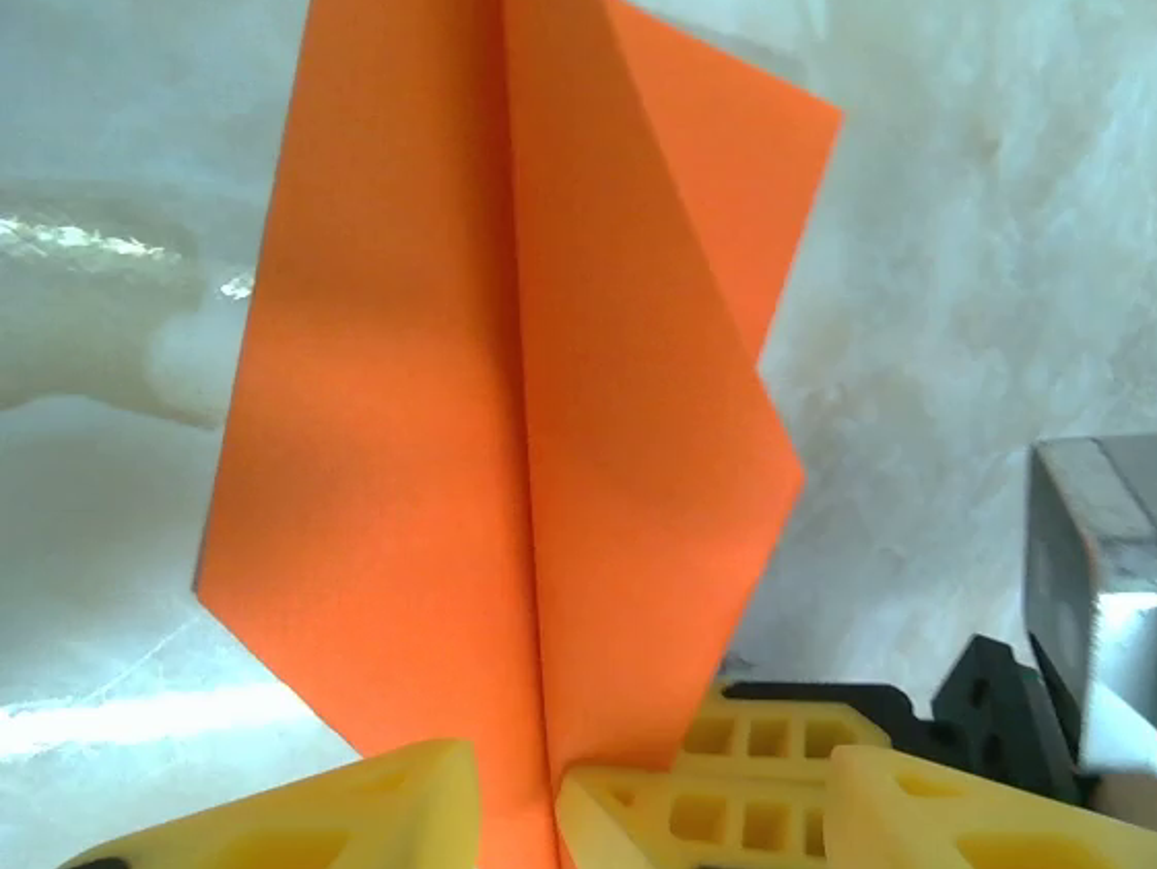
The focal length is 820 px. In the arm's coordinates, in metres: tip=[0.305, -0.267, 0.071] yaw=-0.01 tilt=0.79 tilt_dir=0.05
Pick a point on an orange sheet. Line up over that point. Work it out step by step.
Orange sheet: pixel (506, 486)
Going straight down, the gripper lands at: (398, 593)
Offset right in the picture ≈ 0.022 m
Offset up in the picture ≈ 0.012 m
Picture right, in the arm's axes = (cos(yaw), sin(yaw)) = (cos(-0.01), sin(-0.01)) = (1.000, -0.010)
Picture up, in the arm's axes = (-sin(yaw), cos(yaw)) = (0.010, 1.000)
Move = offset right × picture right + offset up × picture up = 0.022 × (1.000, -0.010) + 0.012 × (0.010, 1.000) = (0.022, 0.012) m
New position = tip + move = (0.305, -0.267) + (0.022, 0.012) = (0.327, -0.255) m
Distance to move = √(0.022² + 0.012²) = 0.025 m
Already lined up (within 0.02 m)? 0.025 ≥ 0.02, so no
